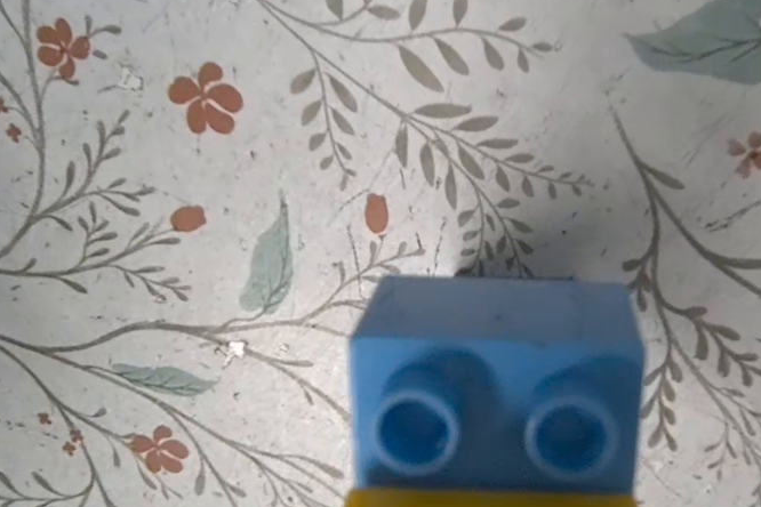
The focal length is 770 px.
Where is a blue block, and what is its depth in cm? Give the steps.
Location: (493, 367)
Endpoints: (350, 380), (640, 388)
Span in pixels = sqrt((640 - 350)**2 + (388 - 380)**2) = 290 px
Physical span ~ 3.2 cm
Distance = focal length * physical span / span in pixels = 770 * 3.2 / 290 = 8.5 cm
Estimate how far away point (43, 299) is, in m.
0.206
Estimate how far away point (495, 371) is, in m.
0.084
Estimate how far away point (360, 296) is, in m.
0.201
